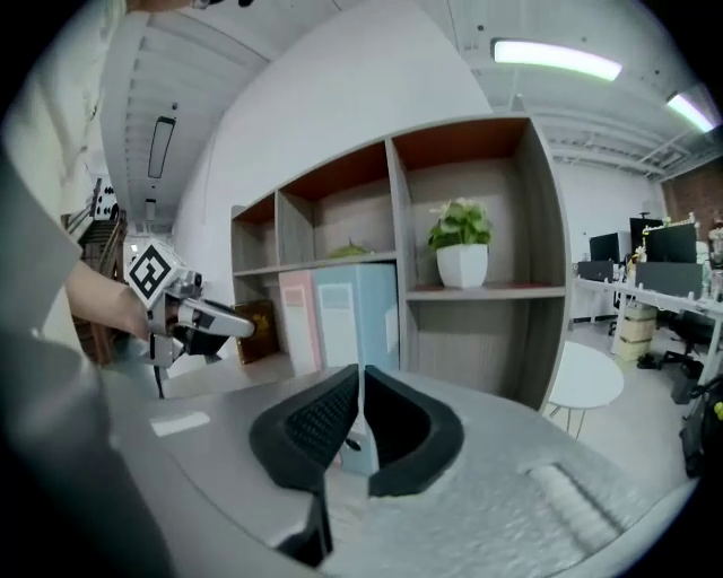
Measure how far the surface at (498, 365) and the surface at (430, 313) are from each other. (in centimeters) 20.6
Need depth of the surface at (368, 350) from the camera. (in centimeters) 18.3
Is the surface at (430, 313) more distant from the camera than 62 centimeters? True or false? False
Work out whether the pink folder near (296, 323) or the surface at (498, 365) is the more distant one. surface at (498, 365)
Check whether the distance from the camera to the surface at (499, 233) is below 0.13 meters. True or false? False
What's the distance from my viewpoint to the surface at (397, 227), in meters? 0.258
